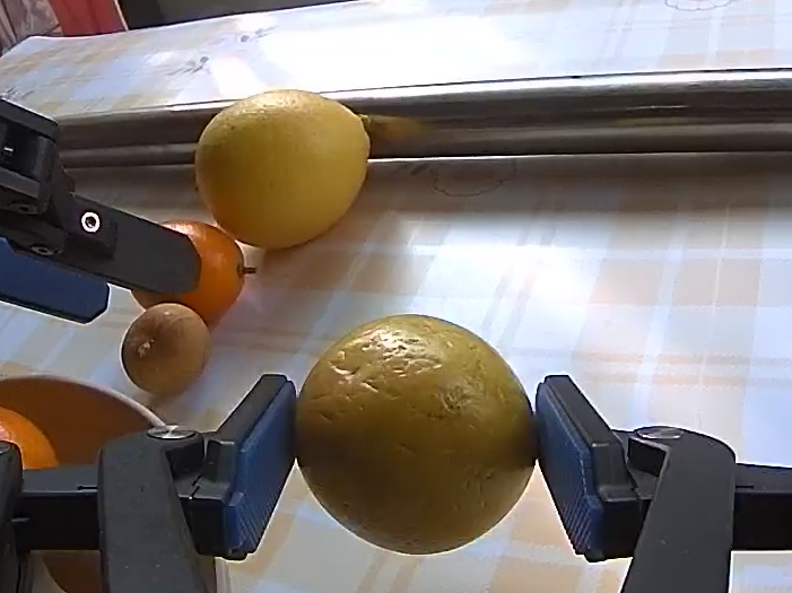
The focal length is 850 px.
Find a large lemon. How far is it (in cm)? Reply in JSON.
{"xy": [414, 435], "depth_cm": 12.7}
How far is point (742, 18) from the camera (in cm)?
36.1
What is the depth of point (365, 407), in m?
0.129
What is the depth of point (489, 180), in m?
0.308
